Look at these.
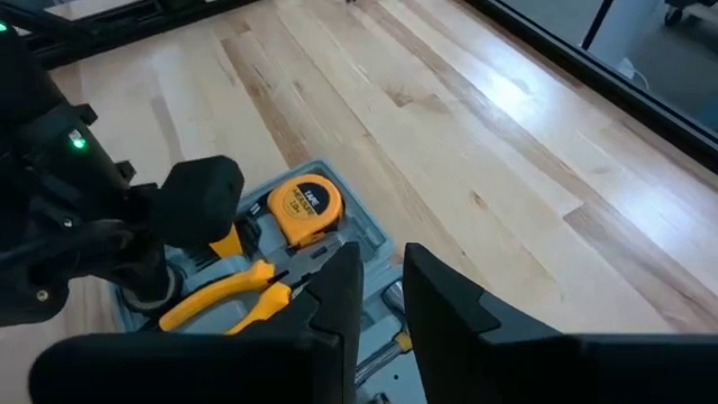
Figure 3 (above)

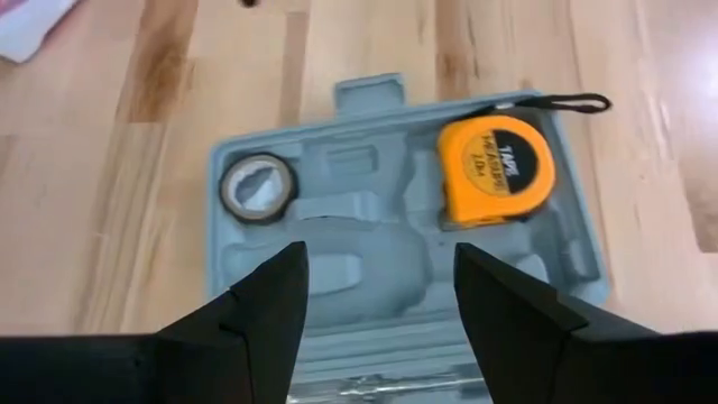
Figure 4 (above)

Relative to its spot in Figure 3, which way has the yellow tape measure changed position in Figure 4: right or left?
Right
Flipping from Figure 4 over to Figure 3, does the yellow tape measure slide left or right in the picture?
Left
